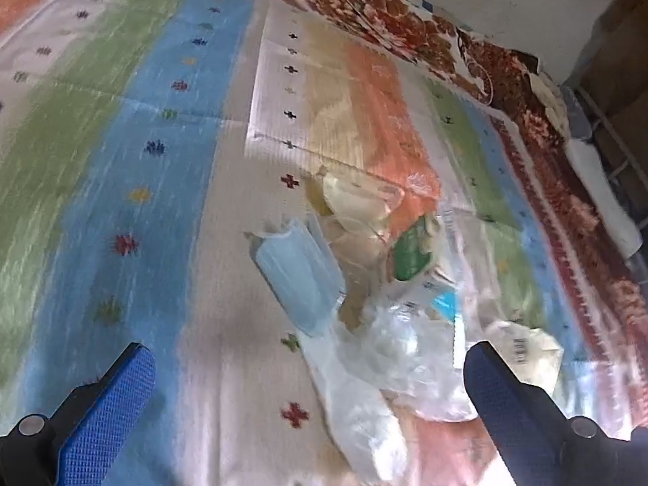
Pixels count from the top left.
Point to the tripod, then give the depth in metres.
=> Not found.
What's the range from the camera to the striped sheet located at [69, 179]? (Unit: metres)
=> Approximately 0.280 metres.
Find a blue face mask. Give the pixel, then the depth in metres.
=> [297, 277], 0.290 metres
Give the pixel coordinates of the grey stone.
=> Not in frame.
